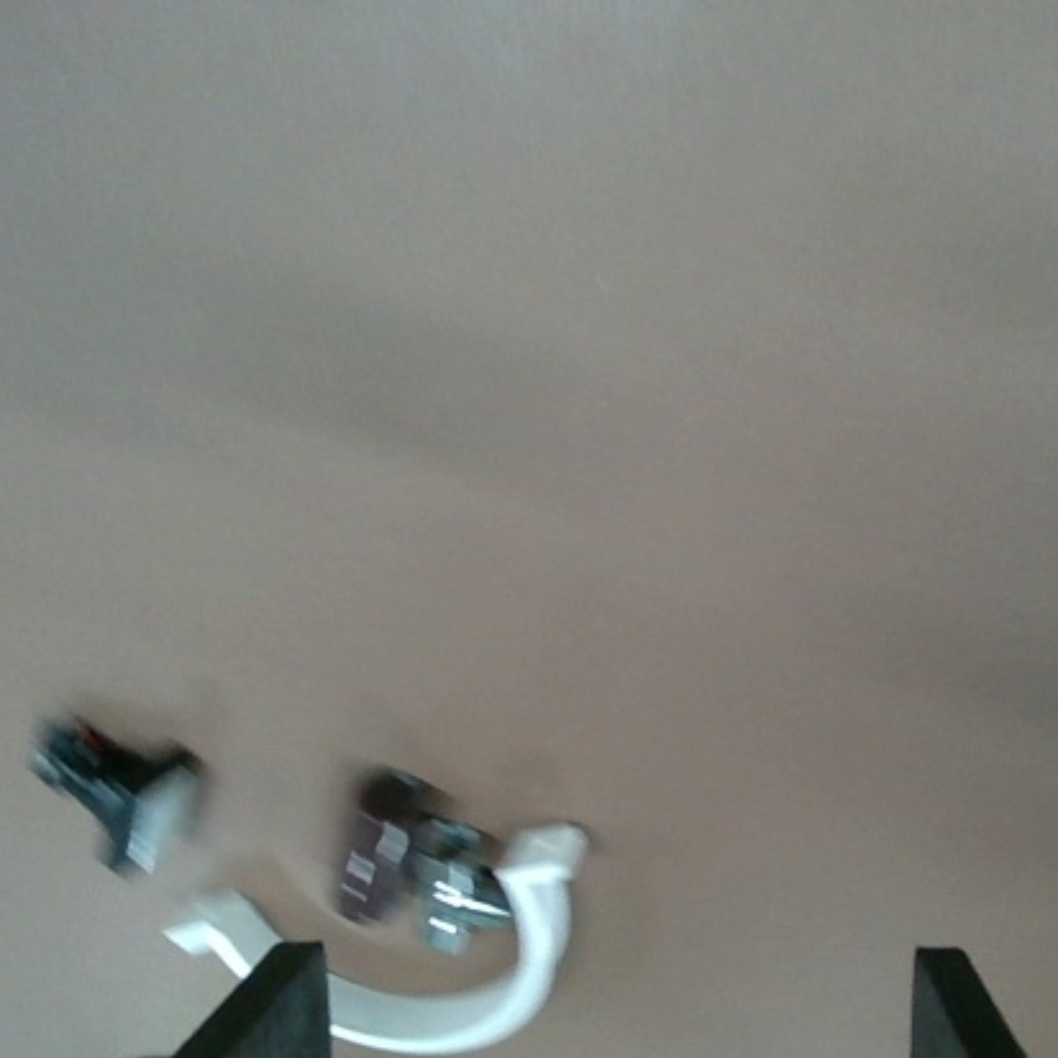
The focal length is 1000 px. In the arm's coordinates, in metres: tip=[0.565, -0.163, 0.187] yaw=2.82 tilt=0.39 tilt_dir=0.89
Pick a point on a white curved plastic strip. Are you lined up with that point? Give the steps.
White curved plastic strip: at (459, 1023)
Spot straight below the gripper: (731, 561)
Error right in the image ≈ -0.120 m
Error up in the image ≈ -0.225 m
Image right, in the arm's axes = (cos(yaw), sin(yaw)) = (cos(2.82), sin(2.82)) = (-0.949, 0.316)
Image up, in the arm's axes = (-sin(yaw), cos(yaw)) = (-0.316, -0.949)
Move = error right × image right + error up × image up = -0.120 × (-0.949, 0.316) + (-0.225) × (-0.316, -0.949) = (0.185, 0.176) m
Target = tip + move = (0.565, -0.163) + (0.185, 0.176) = (0.750, 0.013) m
Distance to move = √(0.185² + 0.176²) = 0.255 m
Lined up (within 0.02 m)? 0.255 ≥ 0.02, so no
